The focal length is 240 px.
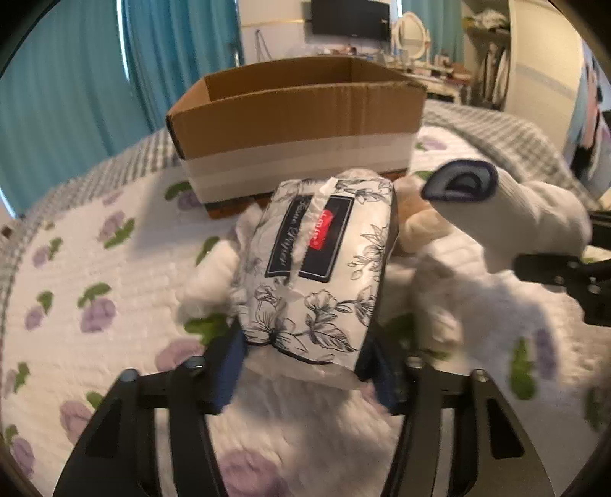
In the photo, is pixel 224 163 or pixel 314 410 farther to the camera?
pixel 224 163

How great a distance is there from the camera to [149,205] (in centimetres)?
23.5

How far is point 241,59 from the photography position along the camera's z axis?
1.357 meters

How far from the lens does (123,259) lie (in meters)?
0.190

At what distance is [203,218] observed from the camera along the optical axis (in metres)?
0.218

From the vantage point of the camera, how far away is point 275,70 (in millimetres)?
248

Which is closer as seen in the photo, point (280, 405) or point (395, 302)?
point (280, 405)

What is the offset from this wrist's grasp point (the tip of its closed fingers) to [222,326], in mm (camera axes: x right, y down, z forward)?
(-56, 14, 22)

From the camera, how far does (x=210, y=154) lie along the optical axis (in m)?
0.159

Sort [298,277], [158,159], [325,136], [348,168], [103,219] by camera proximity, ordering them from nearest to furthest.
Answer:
[298,277], [325,136], [348,168], [103,219], [158,159]

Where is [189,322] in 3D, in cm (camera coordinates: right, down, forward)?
(-8.3, 4.8, 15.4)

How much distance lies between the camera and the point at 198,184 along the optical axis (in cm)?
18.0

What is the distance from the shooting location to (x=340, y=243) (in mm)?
96

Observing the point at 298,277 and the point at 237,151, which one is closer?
the point at 298,277

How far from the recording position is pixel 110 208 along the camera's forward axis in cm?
23.9

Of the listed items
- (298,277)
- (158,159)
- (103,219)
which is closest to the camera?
(298,277)

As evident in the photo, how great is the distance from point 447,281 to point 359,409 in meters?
0.090

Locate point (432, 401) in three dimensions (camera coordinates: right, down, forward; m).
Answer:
(0.040, 0.044, 0.054)

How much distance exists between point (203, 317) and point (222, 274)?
0.041m

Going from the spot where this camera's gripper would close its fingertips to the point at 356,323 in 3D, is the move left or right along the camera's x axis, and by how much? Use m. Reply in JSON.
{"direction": "right", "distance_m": 0.020}

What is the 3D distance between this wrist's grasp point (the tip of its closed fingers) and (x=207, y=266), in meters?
0.070

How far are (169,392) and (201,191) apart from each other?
0.559 ft

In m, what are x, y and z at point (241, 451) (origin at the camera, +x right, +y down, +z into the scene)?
(-0.036, 0.113, 0.099)

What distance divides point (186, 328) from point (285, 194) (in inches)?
4.62

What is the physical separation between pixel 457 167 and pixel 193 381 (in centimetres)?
14.7

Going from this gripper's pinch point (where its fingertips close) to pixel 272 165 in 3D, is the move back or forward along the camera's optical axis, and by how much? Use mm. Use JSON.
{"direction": "forward", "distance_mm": 49}

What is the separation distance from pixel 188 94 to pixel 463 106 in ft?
2.008
